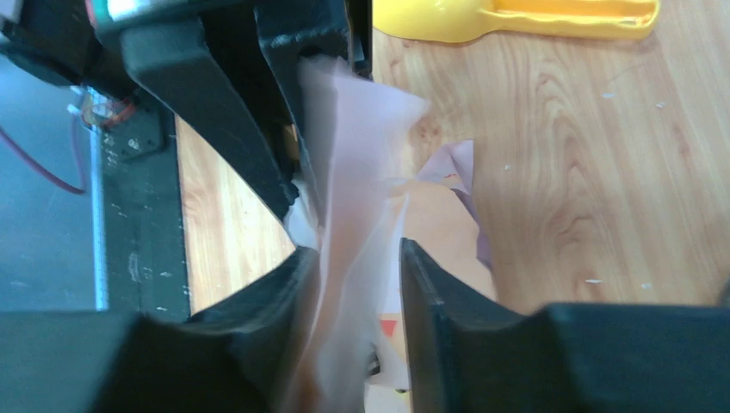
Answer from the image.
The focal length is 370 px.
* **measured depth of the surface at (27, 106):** 51.7 cm
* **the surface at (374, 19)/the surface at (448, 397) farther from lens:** the surface at (374, 19)
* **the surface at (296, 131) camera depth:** 11.7 cm
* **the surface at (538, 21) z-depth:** 28.1 cm
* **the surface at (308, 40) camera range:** 8.7 cm
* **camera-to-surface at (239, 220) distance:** 37.5 cm
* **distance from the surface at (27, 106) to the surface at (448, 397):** 68.7 cm
